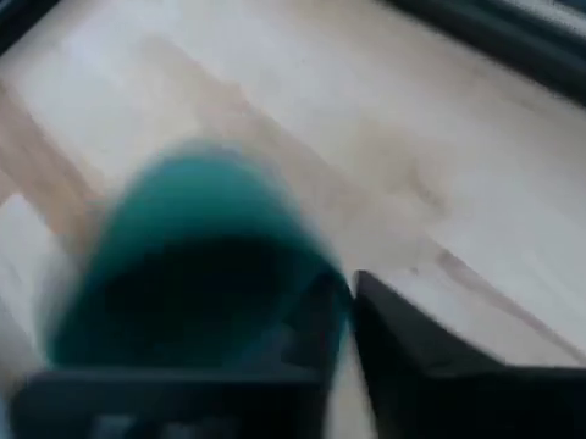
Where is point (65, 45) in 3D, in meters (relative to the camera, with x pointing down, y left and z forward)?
(-0.123, 0.161, 0.284)

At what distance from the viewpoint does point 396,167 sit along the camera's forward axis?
0.194m

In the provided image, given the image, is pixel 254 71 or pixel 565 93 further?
pixel 254 71

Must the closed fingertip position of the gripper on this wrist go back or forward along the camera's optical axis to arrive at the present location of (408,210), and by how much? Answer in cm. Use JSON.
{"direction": "forward", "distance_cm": 7.8}

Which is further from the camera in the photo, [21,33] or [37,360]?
[21,33]

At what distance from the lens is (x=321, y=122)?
213mm

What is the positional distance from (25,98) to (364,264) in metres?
0.259

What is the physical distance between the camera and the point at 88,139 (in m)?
0.250

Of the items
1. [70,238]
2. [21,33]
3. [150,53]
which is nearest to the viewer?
[70,238]

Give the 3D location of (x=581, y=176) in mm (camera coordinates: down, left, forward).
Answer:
(-19, -129, 172)

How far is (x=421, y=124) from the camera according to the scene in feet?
0.650

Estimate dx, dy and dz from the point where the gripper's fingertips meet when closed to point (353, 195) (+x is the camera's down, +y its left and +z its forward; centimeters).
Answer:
(-3.1, -1.6, 8.7)

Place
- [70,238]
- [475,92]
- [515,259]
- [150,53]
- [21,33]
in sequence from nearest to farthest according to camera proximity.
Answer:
1. [515,259]
2. [475,92]
3. [70,238]
4. [150,53]
5. [21,33]

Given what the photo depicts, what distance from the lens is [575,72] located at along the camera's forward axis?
17.6 cm

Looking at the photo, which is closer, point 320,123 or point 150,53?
point 320,123

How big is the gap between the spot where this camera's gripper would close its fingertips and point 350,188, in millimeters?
96

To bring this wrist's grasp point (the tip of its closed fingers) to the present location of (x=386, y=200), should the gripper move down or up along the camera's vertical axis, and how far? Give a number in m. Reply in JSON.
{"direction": "up", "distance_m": 0.028}

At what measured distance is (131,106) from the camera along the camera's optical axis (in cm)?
25.0

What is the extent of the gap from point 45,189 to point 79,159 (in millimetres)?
28

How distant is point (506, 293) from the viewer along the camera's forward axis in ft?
0.541

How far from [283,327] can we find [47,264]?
0.207 m

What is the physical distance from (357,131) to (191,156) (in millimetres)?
94

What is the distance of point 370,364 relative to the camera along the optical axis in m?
0.082

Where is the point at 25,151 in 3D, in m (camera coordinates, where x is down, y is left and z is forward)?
(-0.044, 0.174, 0.260)

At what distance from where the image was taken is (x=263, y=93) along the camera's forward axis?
22.8 centimetres

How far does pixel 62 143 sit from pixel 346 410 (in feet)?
0.754

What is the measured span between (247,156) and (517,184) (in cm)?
13.5
